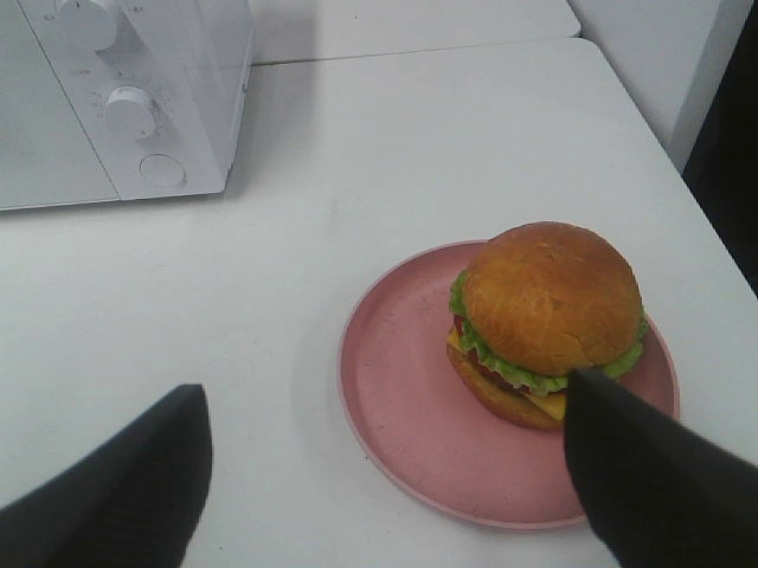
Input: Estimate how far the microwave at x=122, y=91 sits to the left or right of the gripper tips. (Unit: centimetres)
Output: left: 18.6
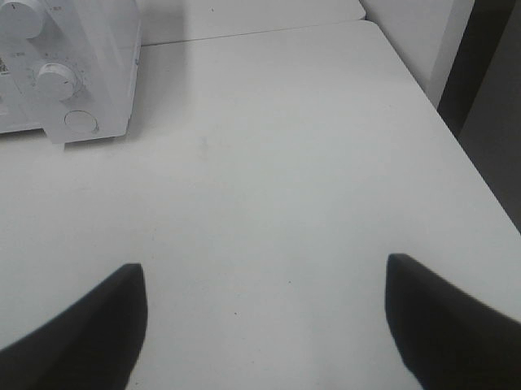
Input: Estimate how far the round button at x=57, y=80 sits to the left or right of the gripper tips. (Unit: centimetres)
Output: left: 20.9
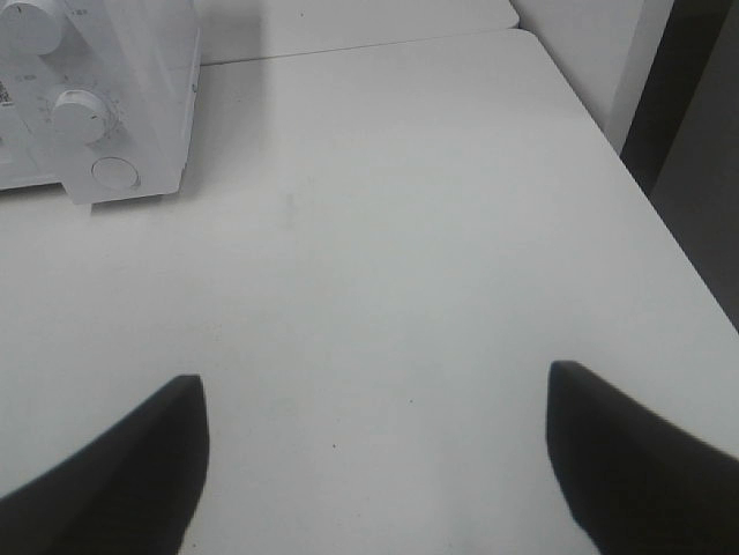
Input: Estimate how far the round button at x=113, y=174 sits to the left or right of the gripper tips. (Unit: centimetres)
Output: left: 21.1
